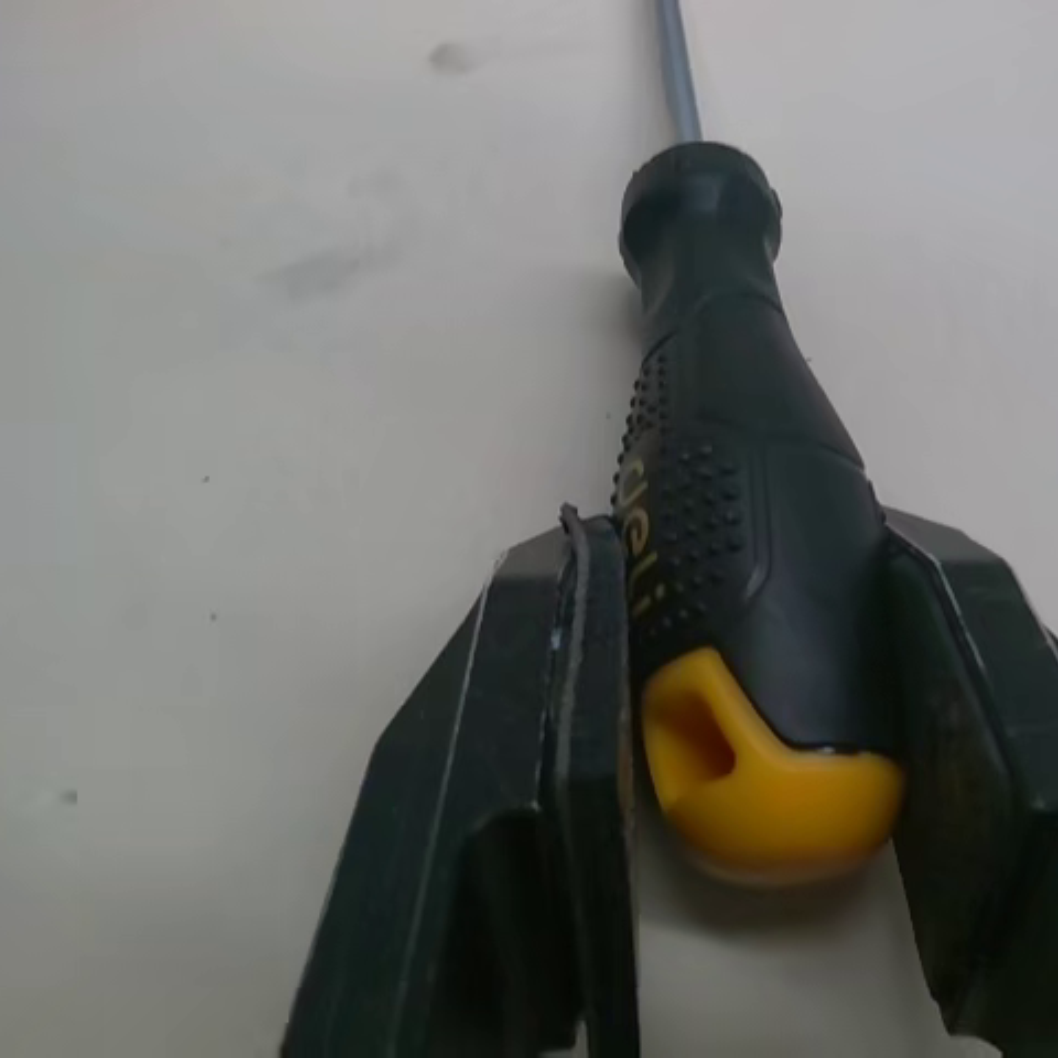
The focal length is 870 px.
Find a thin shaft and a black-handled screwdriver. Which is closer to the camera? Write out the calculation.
Thin shaft: at (677, 82), depth: about 15.0 cm
Black-handled screwdriver: at (746, 508), depth: about 8.0 cm
Comparison: 8.0 < 15.0
Closer to the camera: black-handled screwdriver
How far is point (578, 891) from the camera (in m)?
0.060
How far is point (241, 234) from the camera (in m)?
0.138
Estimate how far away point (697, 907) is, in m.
0.085
